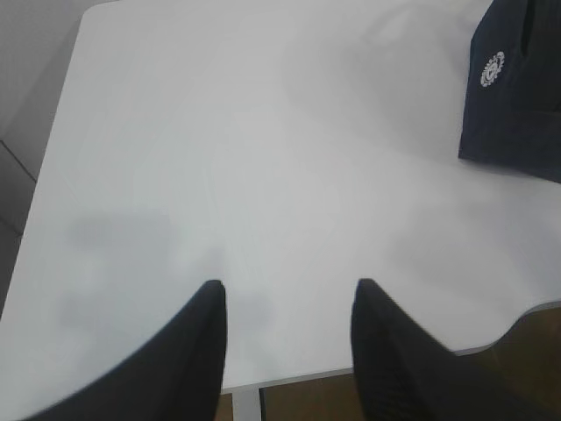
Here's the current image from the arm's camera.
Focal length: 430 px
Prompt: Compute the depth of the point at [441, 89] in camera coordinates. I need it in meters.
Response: ~0.513 m.

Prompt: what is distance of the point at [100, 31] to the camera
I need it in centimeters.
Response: ~65.1 cm.

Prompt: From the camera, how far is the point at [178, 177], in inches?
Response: ~18.5 in.

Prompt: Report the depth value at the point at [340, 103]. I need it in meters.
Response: ~0.516 m.

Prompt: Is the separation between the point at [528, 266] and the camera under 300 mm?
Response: No.

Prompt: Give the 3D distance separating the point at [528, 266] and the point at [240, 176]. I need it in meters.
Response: ~0.284 m.

